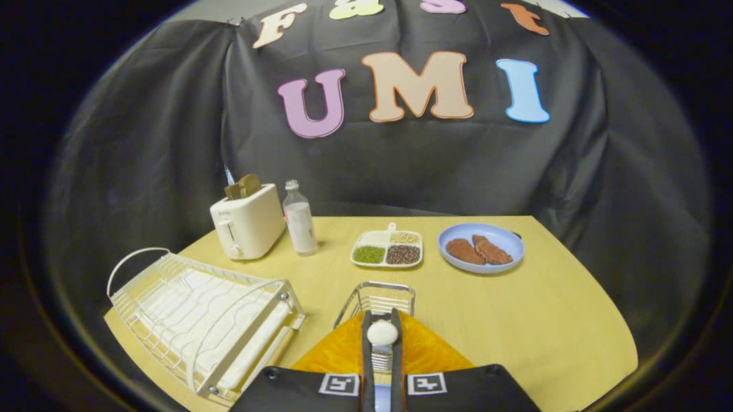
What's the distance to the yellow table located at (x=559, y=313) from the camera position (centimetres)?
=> 21.6
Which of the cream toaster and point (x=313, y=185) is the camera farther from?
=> point (x=313, y=185)
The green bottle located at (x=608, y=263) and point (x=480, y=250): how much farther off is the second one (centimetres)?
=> No green bottle visible.
